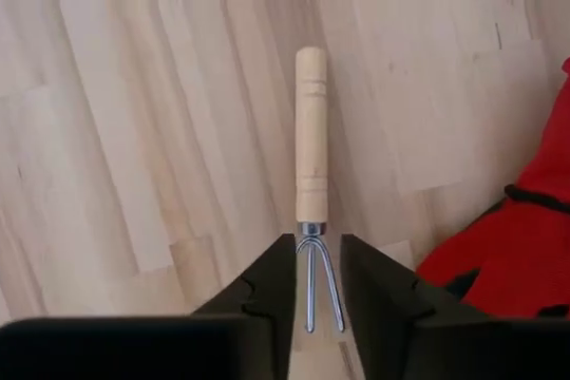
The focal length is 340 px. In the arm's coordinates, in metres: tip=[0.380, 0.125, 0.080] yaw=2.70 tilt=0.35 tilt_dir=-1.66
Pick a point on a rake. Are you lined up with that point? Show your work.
Rake: pixel (311, 211)
Where the gripper would land: (325, 227)
Error right in the picture ~ -0.007 m
Error up in the picture ~ 0.008 m
Picture right, in the arm's axes = (cos(yaw), sin(yaw)) = (cos(2.70), sin(2.70)) = (-0.904, 0.427)
Picture up, in the arm's axes = (-sin(yaw), cos(yaw)) = (-0.427, -0.904)
Move = error right * picture right + error up * picture up = -0.007 * (-0.904, 0.427) + 0.008 * (-0.427, -0.904) = (0.003, -0.010) m
Target = tip + move = (0.380, 0.125) + (0.003, -0.010) = (0.383, 0.115) m
Distance to move = sqrt(0.003**2 + (-0.010)**2) = 0.010 m
Lined up (within 0.02 m)? 0.010 < 0.02, so yes
